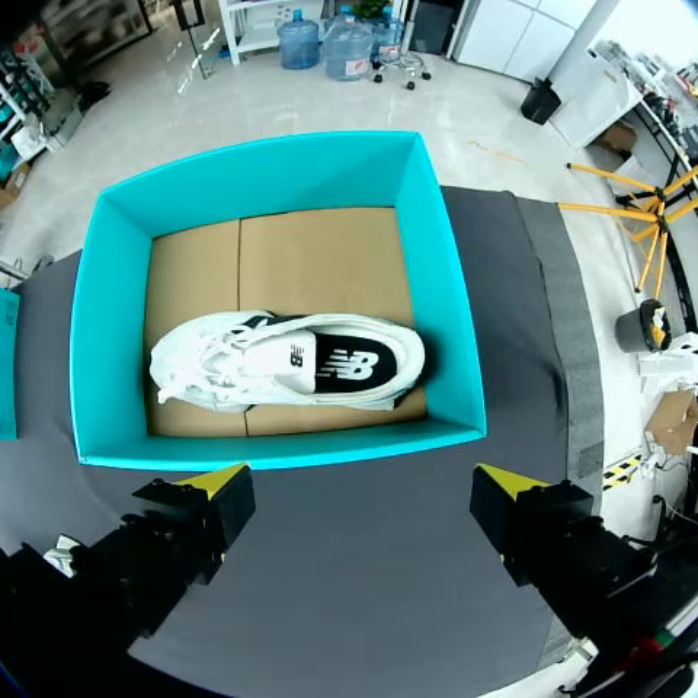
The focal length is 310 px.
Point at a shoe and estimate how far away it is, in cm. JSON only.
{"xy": [223, 362], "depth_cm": 25.5}
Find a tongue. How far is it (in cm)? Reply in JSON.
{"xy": [285, 356], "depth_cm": 25.5}
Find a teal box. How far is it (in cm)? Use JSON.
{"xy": [320, 170], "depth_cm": 29.1}
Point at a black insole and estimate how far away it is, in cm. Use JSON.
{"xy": [352, 364], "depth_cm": 30.2}
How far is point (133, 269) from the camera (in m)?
0.302
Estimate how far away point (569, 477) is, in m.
0.363
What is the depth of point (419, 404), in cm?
34.6
